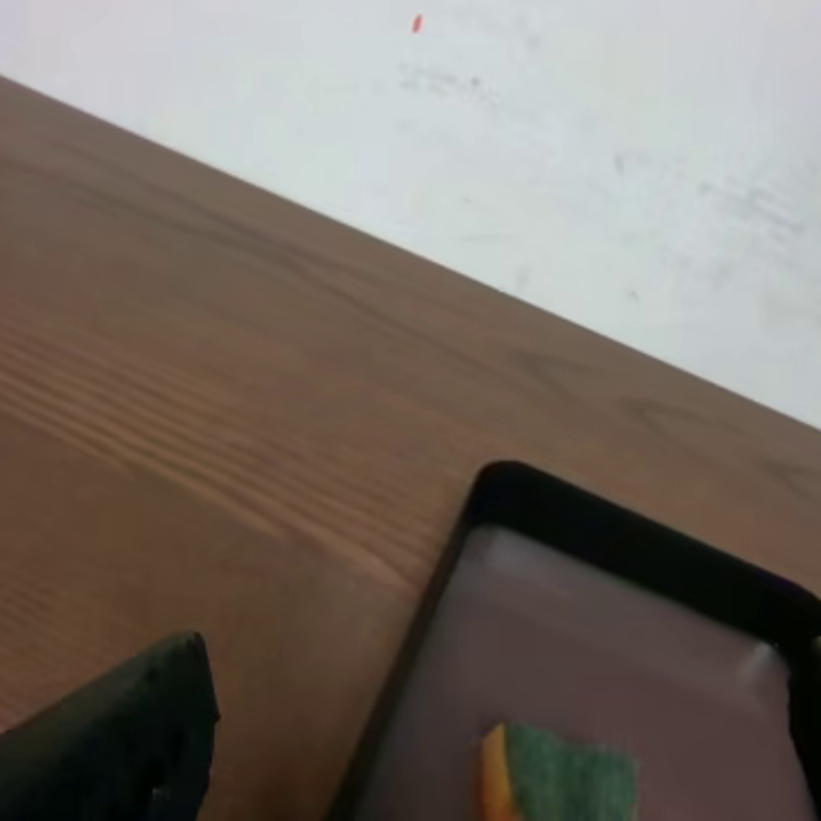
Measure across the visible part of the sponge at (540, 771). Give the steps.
True span ≈ 5.5 cm
Endpoints: (482, 771), (635, 771)
Span in pixels = 635 - 482 = 153 px
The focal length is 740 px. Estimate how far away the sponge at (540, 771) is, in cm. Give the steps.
Distance from the camera = focal length · true span / span in pixels = 740 · 5.5 / 153 = 26.6 cm
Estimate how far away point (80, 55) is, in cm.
54.4
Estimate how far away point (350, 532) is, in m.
0.33
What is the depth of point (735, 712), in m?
0.34
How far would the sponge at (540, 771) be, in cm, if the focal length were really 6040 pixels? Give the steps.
Distance from the camera = focal length · true span / span in pixels = 6040 · 5.5 / 153 = 217.1 cm
